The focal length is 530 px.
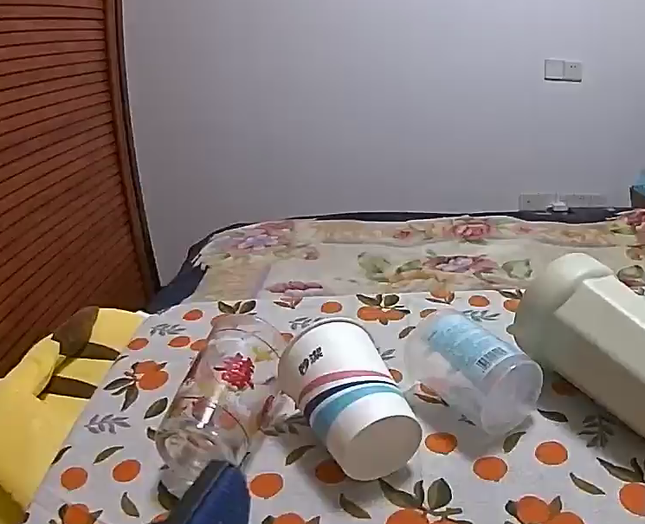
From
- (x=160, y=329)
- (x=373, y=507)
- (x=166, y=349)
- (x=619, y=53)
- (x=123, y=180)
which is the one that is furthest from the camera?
(x=619, y=53)

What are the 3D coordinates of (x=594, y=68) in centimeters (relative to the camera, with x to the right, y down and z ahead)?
(111.8, -87.4, 198.2)

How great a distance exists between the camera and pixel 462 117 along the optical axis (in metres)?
2.134

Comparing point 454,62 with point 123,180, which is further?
point 454,62

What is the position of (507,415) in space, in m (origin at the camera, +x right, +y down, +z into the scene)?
(0.115, 0.096, 0.310)

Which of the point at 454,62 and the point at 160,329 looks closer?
the point at 160,329

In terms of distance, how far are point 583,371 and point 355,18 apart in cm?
201.1

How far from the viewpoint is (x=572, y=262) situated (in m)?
0.342

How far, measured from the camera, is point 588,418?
31.6 centimetres

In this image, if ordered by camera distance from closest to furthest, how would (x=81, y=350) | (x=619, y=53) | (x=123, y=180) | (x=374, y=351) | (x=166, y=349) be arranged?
(x=374, y=351) → (x=166, y=349) → (x=81, y=350) → (x=123, y=180) → (x=619, y=53)

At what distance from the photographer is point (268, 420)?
335 mm

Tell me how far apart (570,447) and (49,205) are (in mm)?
978

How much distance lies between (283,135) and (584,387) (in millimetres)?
2039

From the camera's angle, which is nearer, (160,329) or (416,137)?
(160,329)

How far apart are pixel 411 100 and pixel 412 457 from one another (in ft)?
6.612

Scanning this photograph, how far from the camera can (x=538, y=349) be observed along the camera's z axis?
342 mm

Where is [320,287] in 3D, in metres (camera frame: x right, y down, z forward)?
(-0.004, 0.055, 1.145)

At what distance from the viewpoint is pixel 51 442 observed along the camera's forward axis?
47.6 centimetres

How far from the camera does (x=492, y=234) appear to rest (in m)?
1.389

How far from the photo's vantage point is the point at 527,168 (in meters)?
2.192

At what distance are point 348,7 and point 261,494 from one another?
2.072 meters

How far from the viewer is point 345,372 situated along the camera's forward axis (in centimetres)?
30.1

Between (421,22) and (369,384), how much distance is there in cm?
203.0
